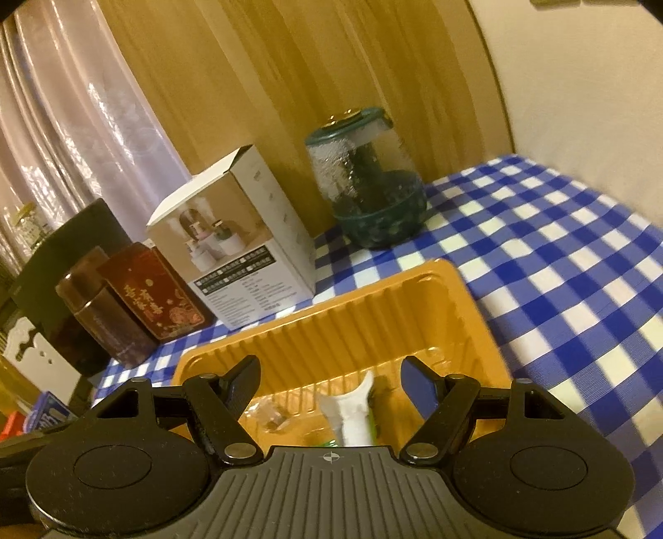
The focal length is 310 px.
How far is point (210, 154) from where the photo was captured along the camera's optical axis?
15.74 inches

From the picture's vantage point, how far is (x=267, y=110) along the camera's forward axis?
1.241 ft

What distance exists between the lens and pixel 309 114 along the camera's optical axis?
38.9 cm

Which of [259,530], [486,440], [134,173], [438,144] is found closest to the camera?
[259,530]

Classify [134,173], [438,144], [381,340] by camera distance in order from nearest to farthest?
1. [381,340]
2. [438,144]
3. [134,173]

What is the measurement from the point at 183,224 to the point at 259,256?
0.094 metres

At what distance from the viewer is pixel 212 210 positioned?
0.304 meters

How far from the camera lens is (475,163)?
0.457 meters

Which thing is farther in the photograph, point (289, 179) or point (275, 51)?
point (289, 179)

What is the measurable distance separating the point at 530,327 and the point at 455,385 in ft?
0.591

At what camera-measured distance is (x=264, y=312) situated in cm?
39.4

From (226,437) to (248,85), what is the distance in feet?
1.431

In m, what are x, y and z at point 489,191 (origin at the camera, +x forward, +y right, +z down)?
(0.388, 0.226, -0.137)

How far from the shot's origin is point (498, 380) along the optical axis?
5.44 inches

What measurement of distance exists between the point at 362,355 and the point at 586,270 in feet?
0.763

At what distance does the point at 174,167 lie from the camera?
1175 millimetres

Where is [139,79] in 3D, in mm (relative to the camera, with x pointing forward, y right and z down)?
(312, -280, -303)

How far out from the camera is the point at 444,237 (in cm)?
35.6

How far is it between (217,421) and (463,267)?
0.969 feet

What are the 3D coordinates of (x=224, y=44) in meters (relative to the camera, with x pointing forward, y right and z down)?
(0.311, -0.147, -0.333)

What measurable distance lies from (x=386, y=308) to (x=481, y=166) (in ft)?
1.202

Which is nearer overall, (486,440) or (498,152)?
(486,440)

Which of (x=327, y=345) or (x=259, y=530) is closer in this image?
(x=259, y=530)
